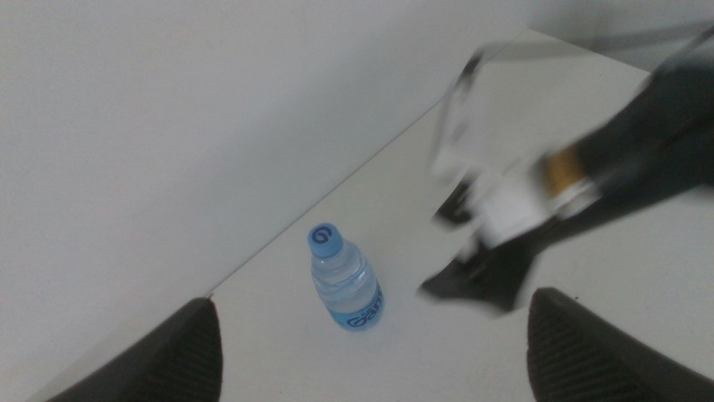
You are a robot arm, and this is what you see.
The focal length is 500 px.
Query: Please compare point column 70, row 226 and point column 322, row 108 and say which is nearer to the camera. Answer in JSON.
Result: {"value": "point column 70, row 226"}
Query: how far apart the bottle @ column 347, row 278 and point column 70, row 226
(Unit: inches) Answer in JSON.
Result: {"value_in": 11.0}
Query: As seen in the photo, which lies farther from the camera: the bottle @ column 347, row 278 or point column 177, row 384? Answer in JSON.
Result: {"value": "bottle @ column 347, row 278"}
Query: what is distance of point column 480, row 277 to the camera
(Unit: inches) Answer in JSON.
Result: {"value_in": 13.7}
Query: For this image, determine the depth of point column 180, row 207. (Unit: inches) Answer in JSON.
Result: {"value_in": 22.8}
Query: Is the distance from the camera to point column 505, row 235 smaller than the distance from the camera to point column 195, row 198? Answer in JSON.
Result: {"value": true}
